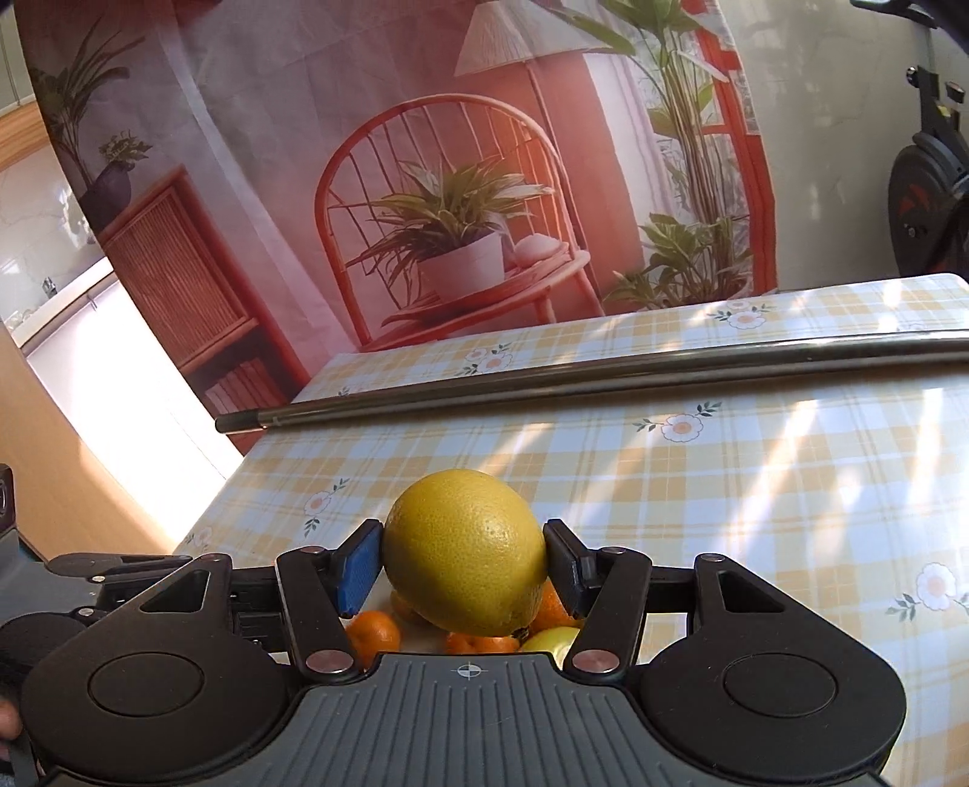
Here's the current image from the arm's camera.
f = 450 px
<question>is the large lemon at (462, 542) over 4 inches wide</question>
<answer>No</answer>
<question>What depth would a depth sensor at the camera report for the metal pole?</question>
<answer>The distance from the camera to the metal pole comes out to 17.8 inches.</answer>
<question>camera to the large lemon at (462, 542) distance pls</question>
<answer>From where the picture was taken, the large lemon at (462, 542) is about 4.5 inches away.</answer>
